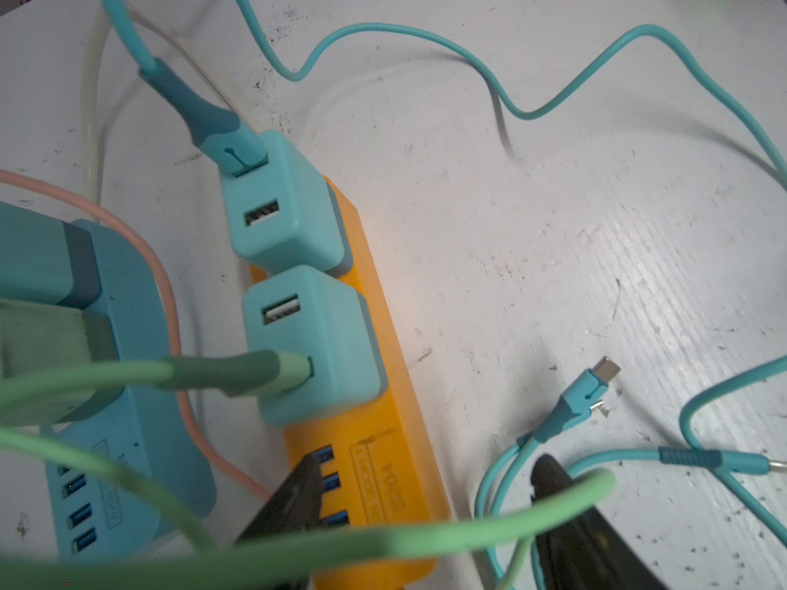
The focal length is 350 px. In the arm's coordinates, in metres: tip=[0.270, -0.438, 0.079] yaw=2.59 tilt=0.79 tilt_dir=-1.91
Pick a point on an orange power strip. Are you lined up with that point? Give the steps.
Orange power strip: at (392, 452)
Where the gripper would land, going straight down: (425, 469)
Gap right in the image ≈ -0.020 m
Gap up in the image ≈ -0.002 m
Image right, in the arm's axes = (cos(yaw), sin(yaw)) = (cos(2.59), sin(2.59)) = (-0.852, 0.524)
Image up, in the arm's axes = (-sin(yaw), cos(yaw)) = (-0.524, -0.852)
Move = gap right × image right + gap up × image up = -0.020 × (-0.852, 0.524) + (-0.002) × (-0.524, -0.852) = (0.018, -0.009) m
Target = tip + move = (0.270, -0.438) + (0.018, -0.009) = (0.288, -0.447) m
Length of the move = √(0.018² + (-0.009)²) = 0.02012 m
Lined up (within 0.02 m)? 0.02012 ≥ 0.02, so no
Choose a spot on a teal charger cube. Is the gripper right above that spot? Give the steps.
Teal charger cube: at (318, 323)
Where the gripper would land, going straight down: (425, 469)
Gap right in the image ≈ -0.028 m
Gap up in the image ≈ 0.037 m
Image right, in the arm's axes = (cos(yaw), sin(yaw)) = (cos(2.59), sin(2.59)) = (-0.852, 0.524)
Image up, in the arm's axes = (-sin(yaw), cos(yaw)) = (-0.524, -0.852)
Move = gap right × image right + gap up × image up = -0.028 × (-0.852, 0.524) + 0.037 × (-0.524, -0.852) = (0.004, -0.046) m
Target = tip + move = (0.270, -0.438) + (0.004, -0.046) = (0.274, -0.484) m
Length of the move = √(0.004² + (-0.046)²) = 0.046 m
Lined up (within 0.02 m)? 0.046 ≥ 0.02, so no
